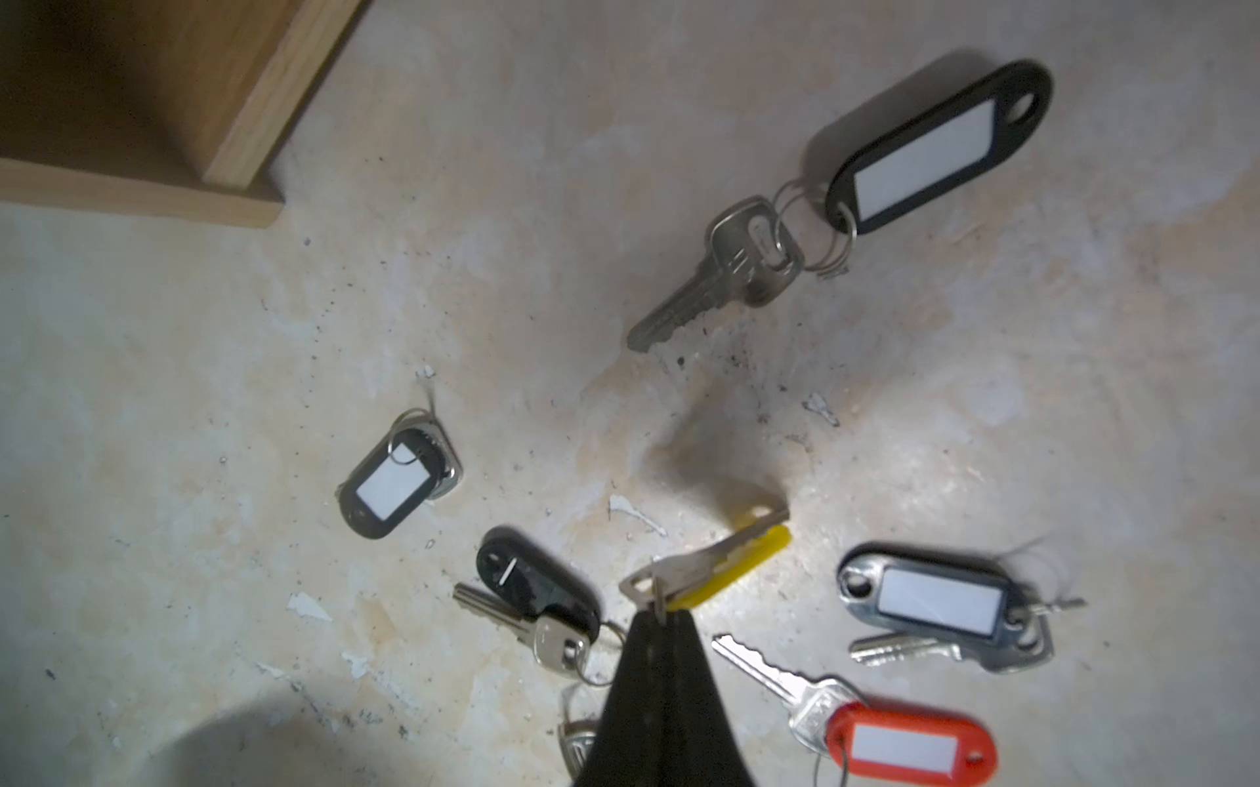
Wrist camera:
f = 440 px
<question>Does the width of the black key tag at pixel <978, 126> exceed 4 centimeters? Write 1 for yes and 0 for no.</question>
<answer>0</answer>
